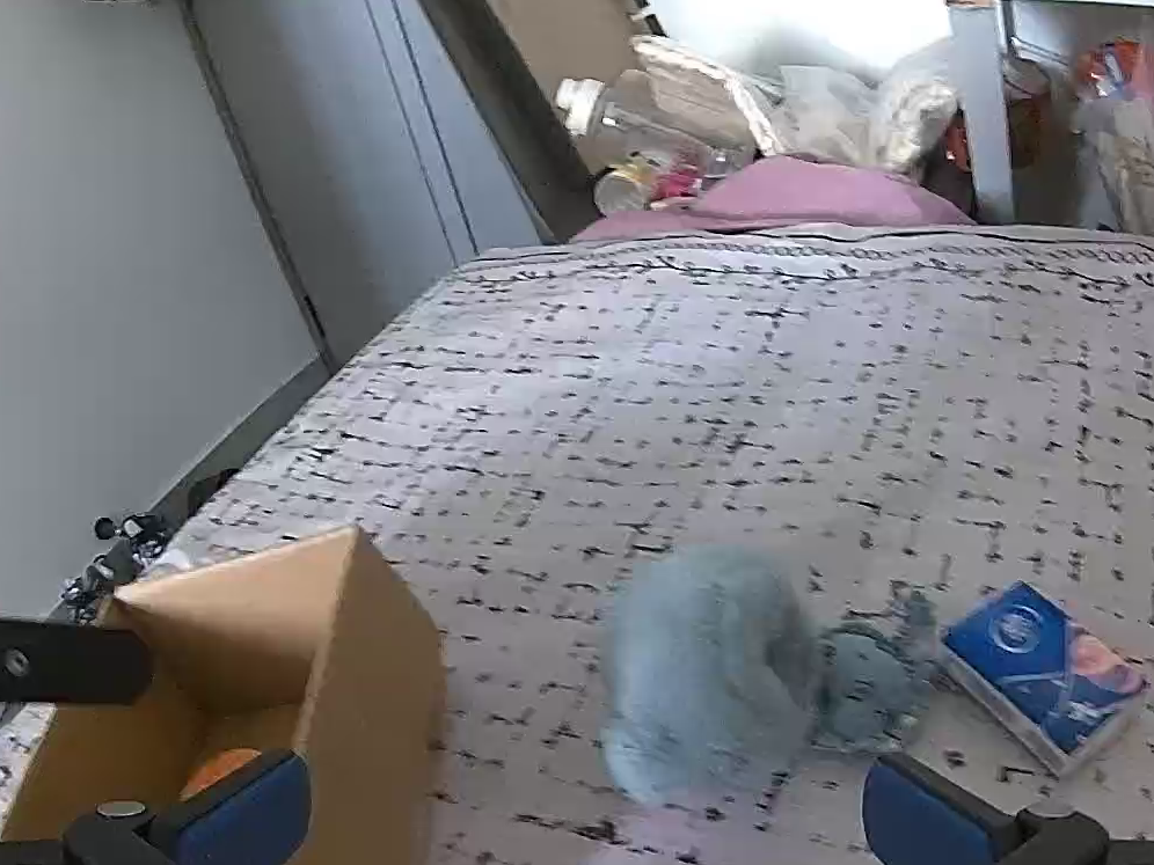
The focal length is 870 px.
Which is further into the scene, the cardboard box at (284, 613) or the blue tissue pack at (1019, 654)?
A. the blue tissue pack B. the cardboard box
B
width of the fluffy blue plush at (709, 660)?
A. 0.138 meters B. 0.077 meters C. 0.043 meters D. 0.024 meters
B
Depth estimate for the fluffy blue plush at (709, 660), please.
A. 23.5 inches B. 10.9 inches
B
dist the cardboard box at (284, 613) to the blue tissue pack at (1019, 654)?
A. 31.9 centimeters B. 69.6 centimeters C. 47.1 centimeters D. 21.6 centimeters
A
